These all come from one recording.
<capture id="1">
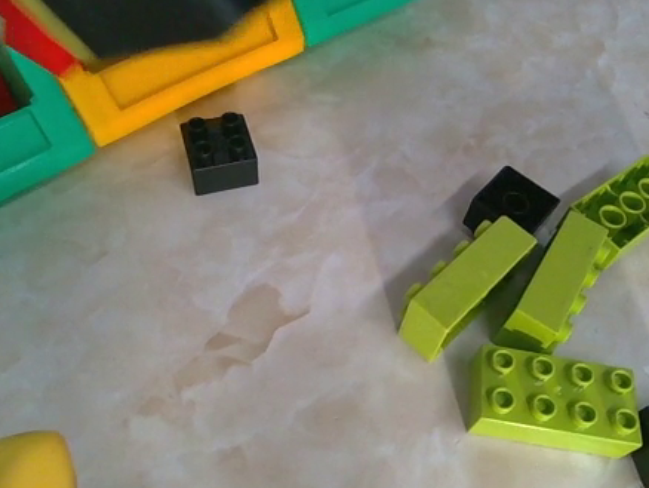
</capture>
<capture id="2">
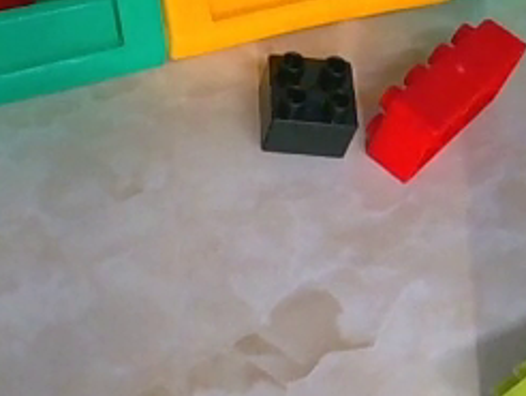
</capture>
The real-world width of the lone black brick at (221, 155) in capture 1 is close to 30 millimeters.
